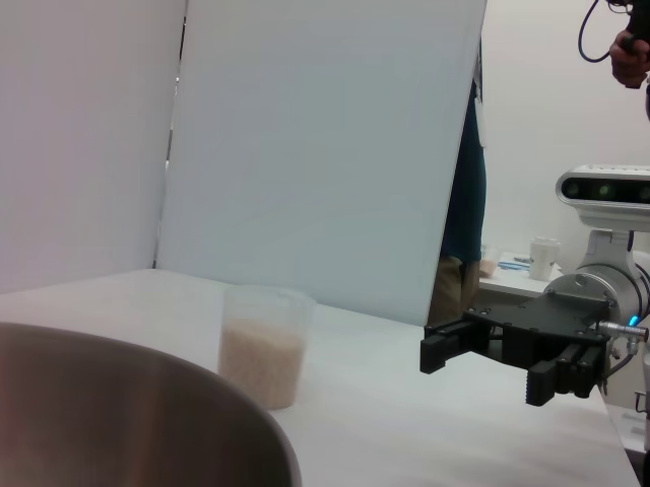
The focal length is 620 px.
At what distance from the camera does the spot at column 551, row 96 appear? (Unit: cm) It's about 209.9 centimeters away.
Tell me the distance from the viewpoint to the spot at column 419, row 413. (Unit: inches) Close to 19.1 inches.
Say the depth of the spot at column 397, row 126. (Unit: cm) 78.1 centimeters.
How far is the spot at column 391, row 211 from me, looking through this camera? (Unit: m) About 0.789 meters from the camera.
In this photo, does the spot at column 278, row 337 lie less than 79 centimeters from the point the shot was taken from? yes
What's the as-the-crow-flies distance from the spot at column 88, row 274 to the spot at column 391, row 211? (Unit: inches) Around 15.0 inches, point to point.
